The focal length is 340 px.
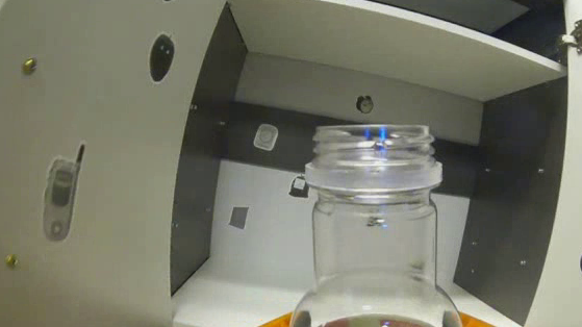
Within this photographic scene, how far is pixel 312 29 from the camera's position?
44.1 cm

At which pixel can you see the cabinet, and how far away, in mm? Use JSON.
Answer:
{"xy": [395, 38], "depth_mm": 410}

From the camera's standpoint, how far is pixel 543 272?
0.983 feet

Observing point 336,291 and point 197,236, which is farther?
point 197,236

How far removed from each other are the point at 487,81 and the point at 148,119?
0.509 metres

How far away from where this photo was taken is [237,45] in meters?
0.509

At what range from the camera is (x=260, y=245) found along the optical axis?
58.2 cm

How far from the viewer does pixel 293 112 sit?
58.7cm

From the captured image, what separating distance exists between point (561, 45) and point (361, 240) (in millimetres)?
472

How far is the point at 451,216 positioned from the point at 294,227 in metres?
0.298

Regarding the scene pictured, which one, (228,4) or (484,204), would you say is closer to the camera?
(228,4)

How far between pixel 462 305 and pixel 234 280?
36.9 cm

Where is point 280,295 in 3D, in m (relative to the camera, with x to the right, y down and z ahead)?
(-0.025, 0.222, 0.466)

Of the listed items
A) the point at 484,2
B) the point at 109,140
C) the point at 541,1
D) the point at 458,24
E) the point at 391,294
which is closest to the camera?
the point at 391,294

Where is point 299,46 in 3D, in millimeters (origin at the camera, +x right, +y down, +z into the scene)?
(6, -218, 520)

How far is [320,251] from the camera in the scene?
0.106m

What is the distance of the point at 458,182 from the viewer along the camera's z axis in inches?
22.48

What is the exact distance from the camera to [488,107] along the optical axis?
1.819 ft
